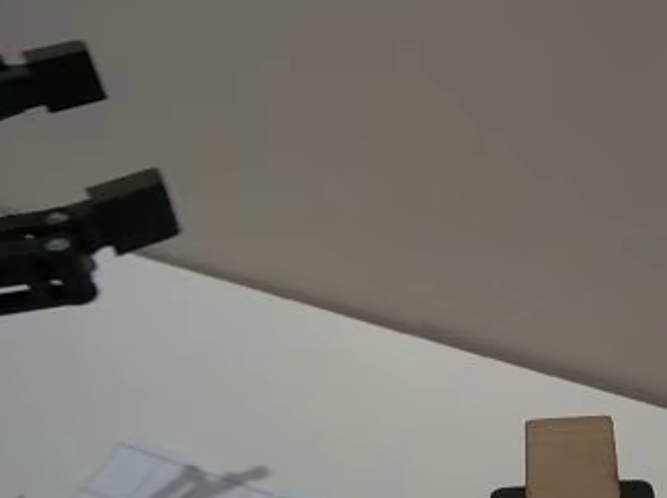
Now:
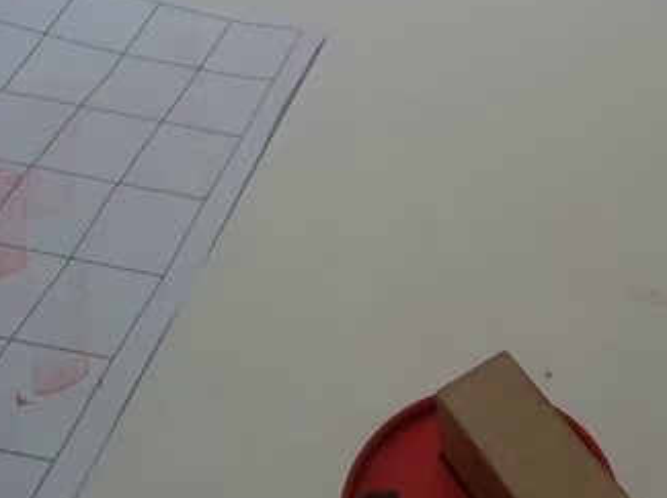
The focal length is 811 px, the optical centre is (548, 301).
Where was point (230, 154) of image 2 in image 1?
out of view
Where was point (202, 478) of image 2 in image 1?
out of view
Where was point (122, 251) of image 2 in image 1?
out of view
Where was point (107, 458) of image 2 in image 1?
out of view
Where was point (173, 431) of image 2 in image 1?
out of view
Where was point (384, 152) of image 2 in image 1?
out of view
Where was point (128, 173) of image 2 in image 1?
out of view
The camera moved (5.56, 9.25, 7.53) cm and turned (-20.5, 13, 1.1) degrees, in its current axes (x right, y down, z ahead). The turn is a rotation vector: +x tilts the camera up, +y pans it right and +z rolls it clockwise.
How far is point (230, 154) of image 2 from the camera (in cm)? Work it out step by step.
Same point in image 1: out of view, so can't triangulate
Depth ~ 25.8 cm
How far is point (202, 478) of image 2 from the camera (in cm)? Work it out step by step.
Same point in image 1: out of view, so can't triangulate
Depth ~ 19.2 cm
